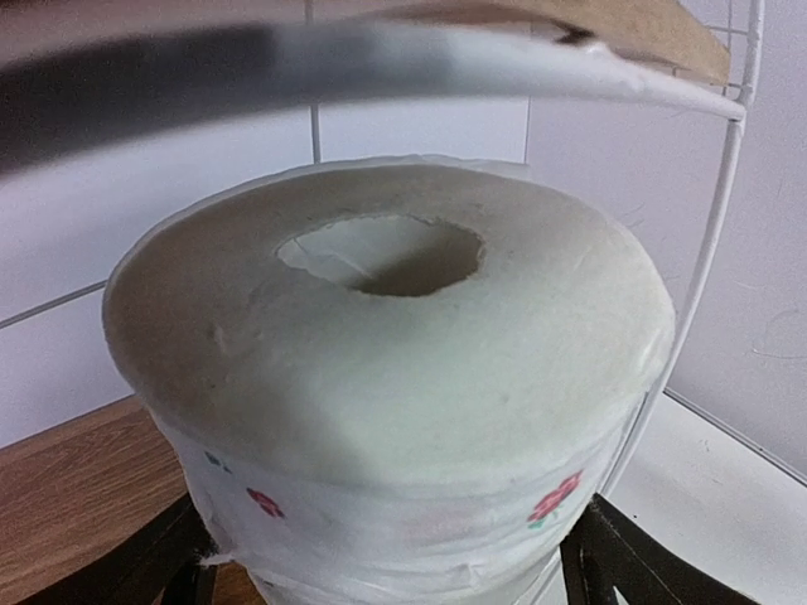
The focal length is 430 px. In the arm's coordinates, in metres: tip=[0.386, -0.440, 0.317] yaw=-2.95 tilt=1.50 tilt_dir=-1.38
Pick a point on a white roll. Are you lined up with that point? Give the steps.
White roll: at (394, 362)
Spot straight below the gripper: (387, 597)
Error right in the picture: about -0.001 m
Error up in the picture: about -0.009 m (measured parallel to the ground, though from here the point appears above the landing spot)
Picture right, in the arm's axes = (cos(yaw), sin(yaw)) = (cos(-2.95), sin(-2.95)) = (-0.982, -0.190)
Picture up, in the arm's axes = (-sin(yaw), cos(yaw)) = (0.190, -0.982)
Move = error right * picture right + error up * picture up = -0.001 * (-0.982, -0.190) + (-0.009) * (0.190, -0.982) = (-0.001, 0.009) m
New position = tip + move = (0.386, -0.440) + (-0.001, 0.009) = (0.385, -0.431) m
Length of the move = sqrt((-0.001)^2 + 0.009^2) = 0.009 m
Lined up (within 0.02 m)? 0.009 < 0.02, so yes
